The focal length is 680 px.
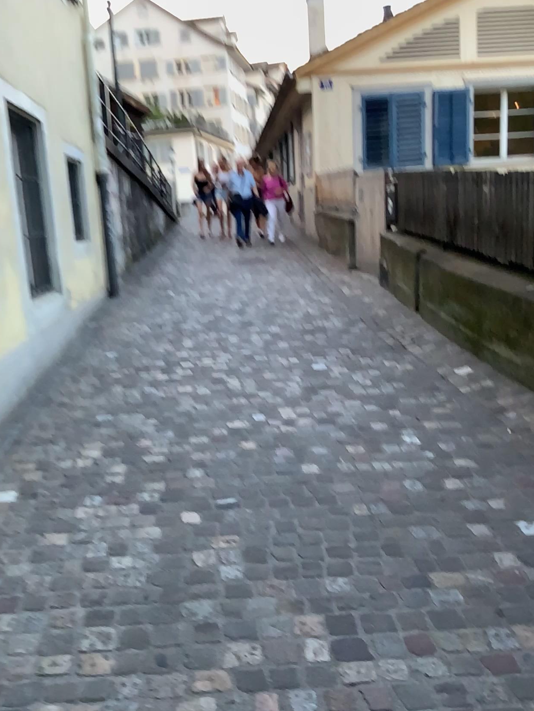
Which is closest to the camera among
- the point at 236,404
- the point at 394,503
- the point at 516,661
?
the point at 516,661

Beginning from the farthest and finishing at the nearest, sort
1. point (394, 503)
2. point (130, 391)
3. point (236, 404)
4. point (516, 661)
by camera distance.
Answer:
point (130, 391)
point (236, 404)
point (394, 503)
point (516, 661)

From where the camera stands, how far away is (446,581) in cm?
234

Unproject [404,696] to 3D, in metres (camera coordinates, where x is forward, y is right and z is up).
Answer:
(1.82, 0.36, -0.91)

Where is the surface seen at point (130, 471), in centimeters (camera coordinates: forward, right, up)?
(324, -65, -55)

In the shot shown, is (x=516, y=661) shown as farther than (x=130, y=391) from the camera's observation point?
No

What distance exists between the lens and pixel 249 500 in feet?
9.61

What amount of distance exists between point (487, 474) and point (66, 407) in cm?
249

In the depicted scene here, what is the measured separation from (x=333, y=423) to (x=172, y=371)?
151 cm

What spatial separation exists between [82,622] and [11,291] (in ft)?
8.07

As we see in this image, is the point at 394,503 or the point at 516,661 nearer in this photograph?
the point at 516,661

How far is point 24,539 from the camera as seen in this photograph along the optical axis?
265cm

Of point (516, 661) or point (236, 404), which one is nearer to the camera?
point (516, 661)

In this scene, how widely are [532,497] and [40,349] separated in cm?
318

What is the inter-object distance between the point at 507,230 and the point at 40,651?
3.73m

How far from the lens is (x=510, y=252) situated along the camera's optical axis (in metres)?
4.45

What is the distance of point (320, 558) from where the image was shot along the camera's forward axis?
248cm

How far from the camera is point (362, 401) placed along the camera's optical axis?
4226mm

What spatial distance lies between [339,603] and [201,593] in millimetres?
458

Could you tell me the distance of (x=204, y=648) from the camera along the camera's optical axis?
2.01m

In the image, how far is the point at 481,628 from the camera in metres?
2.09

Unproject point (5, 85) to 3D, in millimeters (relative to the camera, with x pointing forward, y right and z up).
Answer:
(4289, -1654, 1706)

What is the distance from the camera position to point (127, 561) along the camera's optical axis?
8.11 feet
